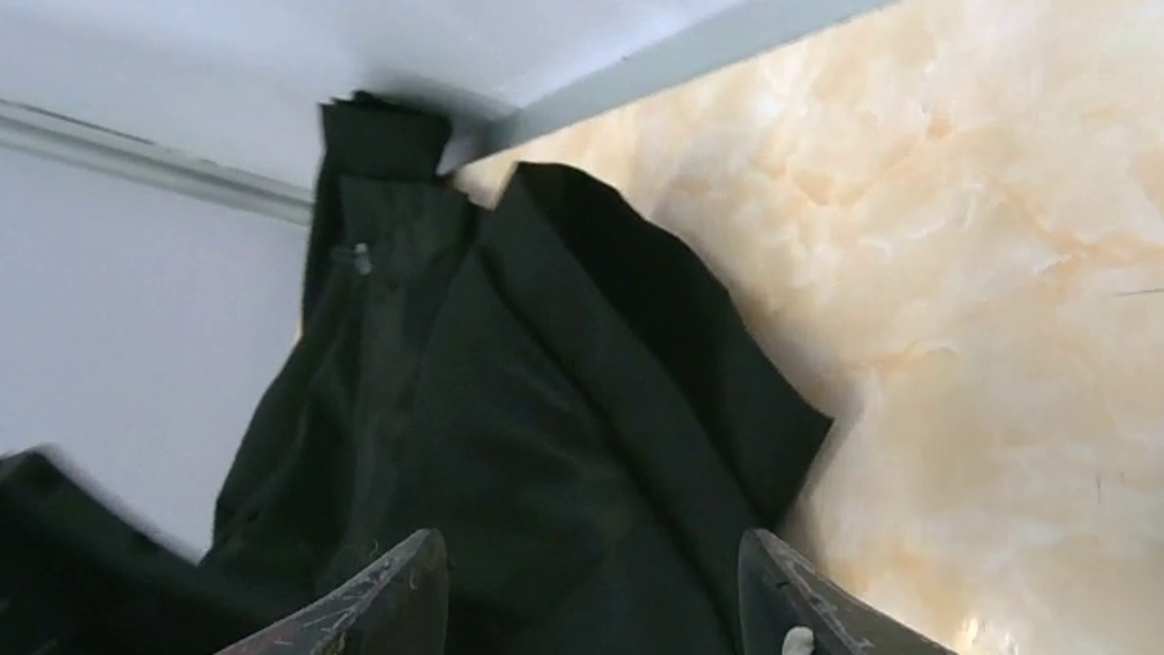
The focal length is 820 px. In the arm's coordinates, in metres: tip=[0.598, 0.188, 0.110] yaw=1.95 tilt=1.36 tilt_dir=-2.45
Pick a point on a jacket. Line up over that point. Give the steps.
Jacket: at (532, 409)
Going straight down, the gripper lands at: (891, 585)
Gap right in the picture ~ -0.084 m
Gap up in the picture ~ 0.059 m
Picture right, in the arm's axes = (cos(yaw), sin(yaw)) = (cos(1.95), sin(1.95)) = (-0.370, 0.929)
Picture up, in the arm's axes = (-sin(yaw), cos(yaw)) = (-0.929, -0.370)
Move = gap right * picture right + gap up * picture up = -0.084 * (-0.370, 0.929) + 0.059 * (-0.929, -0.370) = (-0.024, -0.100) m
Goal = tip + move = (0.598, 0.188) + (-0.024, -0.100) = (0.574, 0.088) m
Distance to move = sqrt((-0.024)**2 + (-0.100)**2) = 0.103 m
Lined up before moving (within 0.02 m)? 0.103 >= 0.02, so no
